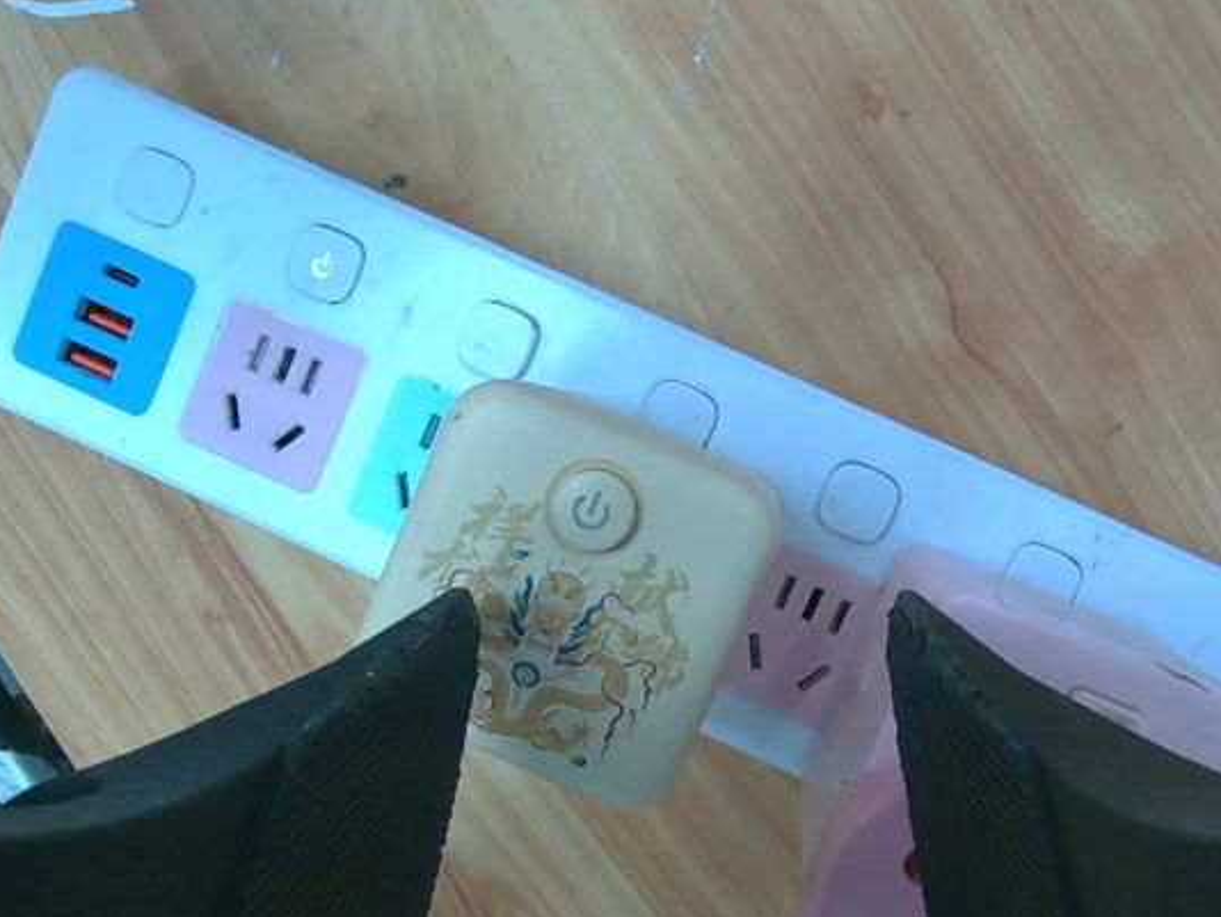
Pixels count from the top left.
(1) How far is the white power strip from me, looking through this camera?
Solution: 8.3 in
(2) Ignore everything else; how wide is the socket @ (275, 387)?
Solution: 1.3 in
(3) For this image, determine the depth of the socket @ (275, 387).
Solution: 8.4 in
